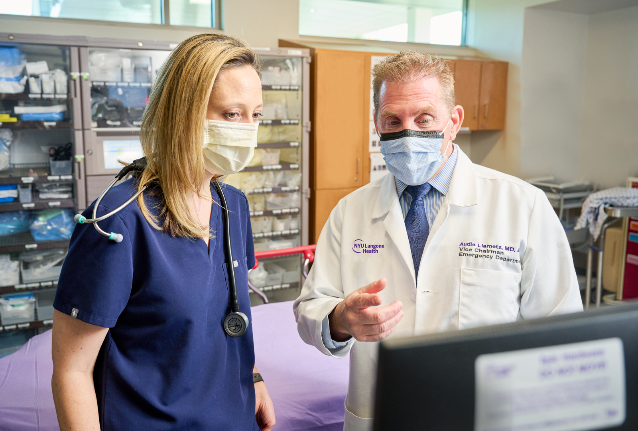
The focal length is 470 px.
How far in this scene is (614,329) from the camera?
477 mm

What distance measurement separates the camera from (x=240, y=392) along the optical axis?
1.22 metres

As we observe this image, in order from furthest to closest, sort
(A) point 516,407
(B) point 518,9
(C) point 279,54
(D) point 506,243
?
(B) point 518,9 > (C) point 279,54 > (D) point 506,243 > (A) point 516,407

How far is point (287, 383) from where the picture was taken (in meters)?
2.03

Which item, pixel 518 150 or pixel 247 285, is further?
pixel 518 150

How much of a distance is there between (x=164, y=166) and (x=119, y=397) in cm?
53

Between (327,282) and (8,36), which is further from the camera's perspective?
(8,36)

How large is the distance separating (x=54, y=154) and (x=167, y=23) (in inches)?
65.6

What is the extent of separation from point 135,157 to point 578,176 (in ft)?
16.4

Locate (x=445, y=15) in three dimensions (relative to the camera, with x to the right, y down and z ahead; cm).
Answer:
(158, -249, 590)

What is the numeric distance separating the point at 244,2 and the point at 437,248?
4.05 meters

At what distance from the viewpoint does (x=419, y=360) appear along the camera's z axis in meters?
0.45

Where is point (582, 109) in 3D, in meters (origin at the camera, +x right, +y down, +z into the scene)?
(3.16, -1.27, 5.67)

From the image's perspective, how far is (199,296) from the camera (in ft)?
3.62

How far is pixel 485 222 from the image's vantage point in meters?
1.27

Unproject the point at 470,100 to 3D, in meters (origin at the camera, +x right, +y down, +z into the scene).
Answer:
(1.68, -1.27, 5.23)

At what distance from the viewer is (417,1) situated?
5703 mm

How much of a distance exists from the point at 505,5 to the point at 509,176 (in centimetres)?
498

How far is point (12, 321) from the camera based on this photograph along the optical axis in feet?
12.2

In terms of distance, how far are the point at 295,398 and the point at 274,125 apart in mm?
2889

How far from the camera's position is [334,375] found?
6.84 ft

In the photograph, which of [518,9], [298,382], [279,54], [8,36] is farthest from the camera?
[518,9]

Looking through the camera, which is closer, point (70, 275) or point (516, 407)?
point (516, 407)
